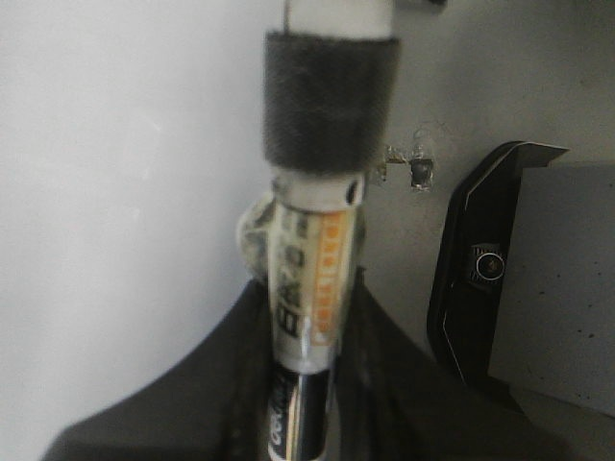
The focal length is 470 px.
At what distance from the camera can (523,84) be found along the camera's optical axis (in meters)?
1.037

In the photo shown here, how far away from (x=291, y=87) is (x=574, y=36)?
118.1 centimetres

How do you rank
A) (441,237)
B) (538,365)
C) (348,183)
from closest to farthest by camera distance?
1. (348,183)
2. (538,365)
3. (441,237)

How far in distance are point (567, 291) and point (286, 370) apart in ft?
2.180

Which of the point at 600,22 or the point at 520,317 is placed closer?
the point at 520,317

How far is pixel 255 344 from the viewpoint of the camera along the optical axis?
0.091 meters

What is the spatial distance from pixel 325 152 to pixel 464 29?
1116 millimetres

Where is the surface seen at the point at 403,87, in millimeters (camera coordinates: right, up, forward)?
(213, 273, 1063)

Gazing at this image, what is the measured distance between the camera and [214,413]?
0.064 metres

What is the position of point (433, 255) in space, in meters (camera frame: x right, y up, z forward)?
(0.271, -0.101, 1.020)

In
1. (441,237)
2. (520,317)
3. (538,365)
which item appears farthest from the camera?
(441,237)

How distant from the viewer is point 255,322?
9.8 cm

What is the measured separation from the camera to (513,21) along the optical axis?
3.464ft

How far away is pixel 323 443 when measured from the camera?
0.123 m

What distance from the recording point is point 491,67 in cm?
104.8

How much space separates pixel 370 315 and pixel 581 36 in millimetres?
1174

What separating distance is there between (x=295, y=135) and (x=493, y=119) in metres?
1.051

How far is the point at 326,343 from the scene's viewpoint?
10.6cm

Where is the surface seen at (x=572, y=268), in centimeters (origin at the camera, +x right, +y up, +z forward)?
(36.7, -8.2, 66.0)

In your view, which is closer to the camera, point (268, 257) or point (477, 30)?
point (268, 257)

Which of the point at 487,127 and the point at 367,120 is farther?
the point at 487,127

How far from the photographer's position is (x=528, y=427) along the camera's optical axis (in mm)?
66

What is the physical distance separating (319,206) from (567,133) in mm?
1088
